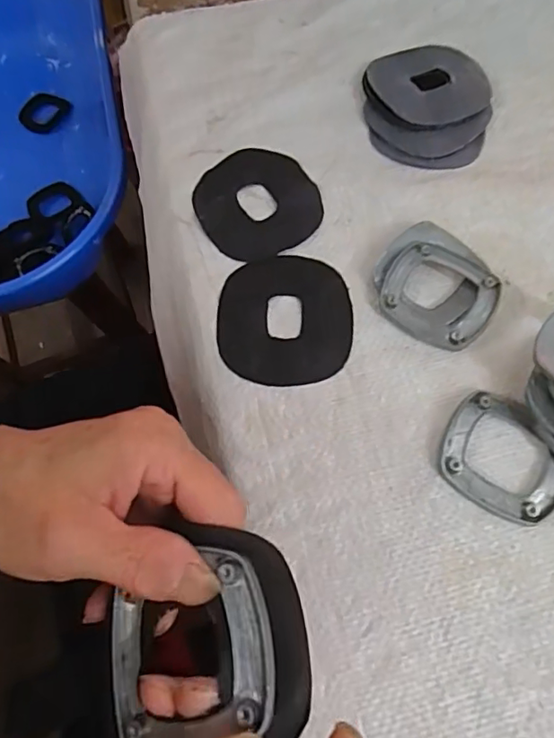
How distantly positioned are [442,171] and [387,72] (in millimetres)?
93

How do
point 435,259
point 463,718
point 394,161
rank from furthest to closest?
point 394,161
point 435,259
point 463,718

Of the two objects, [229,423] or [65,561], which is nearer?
[65,561]

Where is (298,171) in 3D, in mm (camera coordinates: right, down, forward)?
(15, -134, 356)

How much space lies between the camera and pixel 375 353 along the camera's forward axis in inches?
12.30

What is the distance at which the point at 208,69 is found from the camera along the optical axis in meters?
0.39

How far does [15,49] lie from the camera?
2.473 feet

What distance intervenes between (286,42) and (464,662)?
413 millimetres

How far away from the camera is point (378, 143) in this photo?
1.195 ft

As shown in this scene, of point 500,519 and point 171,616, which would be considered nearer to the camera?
point 171,616

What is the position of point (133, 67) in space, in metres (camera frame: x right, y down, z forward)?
(-0.115, -0.242, 0.415)

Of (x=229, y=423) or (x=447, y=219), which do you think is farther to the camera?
(x=447, y=219)

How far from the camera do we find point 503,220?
1.105 ft

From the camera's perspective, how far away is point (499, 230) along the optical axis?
33.7 centimetres

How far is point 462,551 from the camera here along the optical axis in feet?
0.91

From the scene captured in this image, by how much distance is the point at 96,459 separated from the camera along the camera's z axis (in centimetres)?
19.3

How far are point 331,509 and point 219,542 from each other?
0.10 metres

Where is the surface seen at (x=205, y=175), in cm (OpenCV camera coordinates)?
(-4.7, -13.0, 35.4)

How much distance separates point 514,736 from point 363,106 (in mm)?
366

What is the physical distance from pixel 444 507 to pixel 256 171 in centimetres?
23.3

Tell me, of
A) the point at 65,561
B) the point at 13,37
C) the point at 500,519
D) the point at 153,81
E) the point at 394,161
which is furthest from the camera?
the point at 13,37

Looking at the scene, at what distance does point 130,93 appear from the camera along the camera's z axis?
40.8cm

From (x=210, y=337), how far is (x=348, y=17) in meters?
0.29
